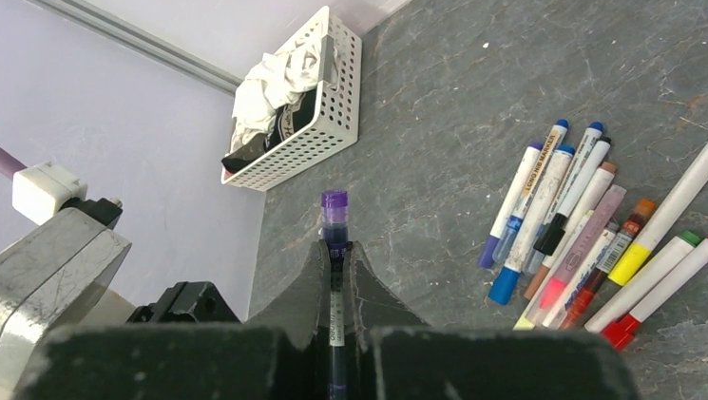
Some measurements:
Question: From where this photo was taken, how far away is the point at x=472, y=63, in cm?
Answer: 46.8 centimeters

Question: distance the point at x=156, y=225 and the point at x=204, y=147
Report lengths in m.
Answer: 0.181 meters

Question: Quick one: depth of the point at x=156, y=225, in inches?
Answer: 27.5 inches

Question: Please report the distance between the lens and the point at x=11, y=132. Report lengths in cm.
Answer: 59.1 centimeters

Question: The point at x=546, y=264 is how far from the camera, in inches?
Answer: 12.9 inches

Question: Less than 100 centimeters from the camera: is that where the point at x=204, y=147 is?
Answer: yep

